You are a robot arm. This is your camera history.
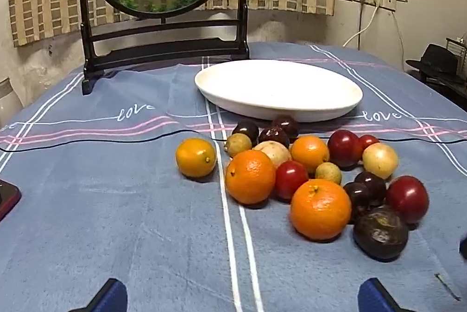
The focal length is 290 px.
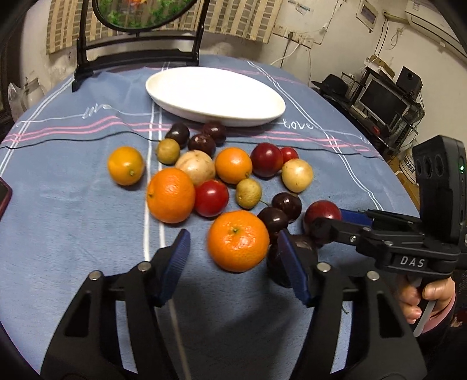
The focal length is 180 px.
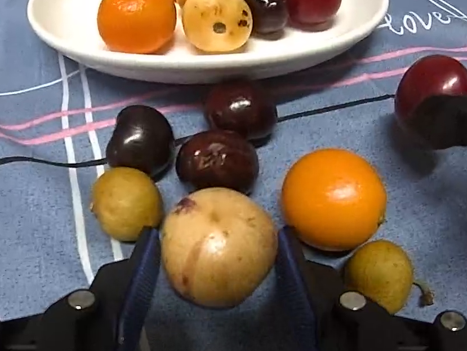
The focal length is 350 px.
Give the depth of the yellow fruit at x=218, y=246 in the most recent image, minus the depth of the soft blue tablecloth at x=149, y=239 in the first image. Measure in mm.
-104 mm
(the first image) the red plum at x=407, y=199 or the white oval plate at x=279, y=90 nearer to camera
the red plum
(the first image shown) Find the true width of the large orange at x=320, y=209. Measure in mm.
about 44 mm
